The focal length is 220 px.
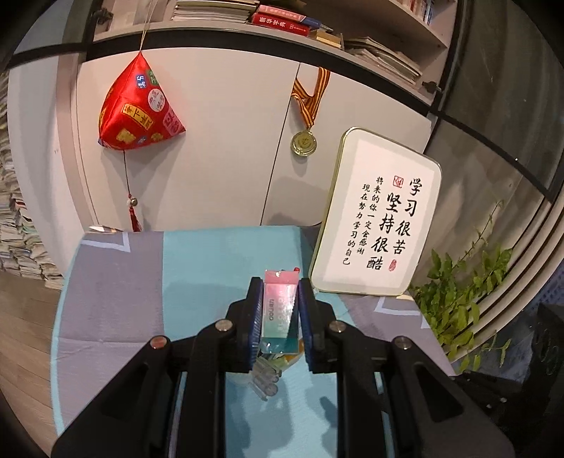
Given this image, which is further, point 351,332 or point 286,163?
point 286,163

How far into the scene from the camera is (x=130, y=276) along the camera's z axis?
247 mm

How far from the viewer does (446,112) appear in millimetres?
515

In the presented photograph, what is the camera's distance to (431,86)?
0.50m

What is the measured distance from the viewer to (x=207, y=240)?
34.1 centimetres

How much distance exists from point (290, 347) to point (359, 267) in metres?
0.23

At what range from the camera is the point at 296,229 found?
418 millimetres

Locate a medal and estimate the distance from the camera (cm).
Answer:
(304, 142), 50.3 cm

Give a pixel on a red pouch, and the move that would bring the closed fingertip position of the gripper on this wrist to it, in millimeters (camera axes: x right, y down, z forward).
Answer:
[137, 109], offset (-236, -231, 121)

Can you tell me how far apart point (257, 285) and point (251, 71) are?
44.6cm

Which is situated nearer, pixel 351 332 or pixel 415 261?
pixel 351 332

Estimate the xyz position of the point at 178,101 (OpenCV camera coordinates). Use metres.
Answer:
(-0.221, -0.270, 0.358)

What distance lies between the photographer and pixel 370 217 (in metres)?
0.29

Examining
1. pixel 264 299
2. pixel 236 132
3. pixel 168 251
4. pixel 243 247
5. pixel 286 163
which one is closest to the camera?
pixel 264 299

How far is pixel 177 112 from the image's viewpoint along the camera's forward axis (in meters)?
0.37

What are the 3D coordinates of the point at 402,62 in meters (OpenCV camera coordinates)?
(0.412, -0.579, 0.491)

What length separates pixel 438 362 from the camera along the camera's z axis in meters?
0.24

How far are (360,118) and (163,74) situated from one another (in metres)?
0.49

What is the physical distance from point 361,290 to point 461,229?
61.1 centimetres
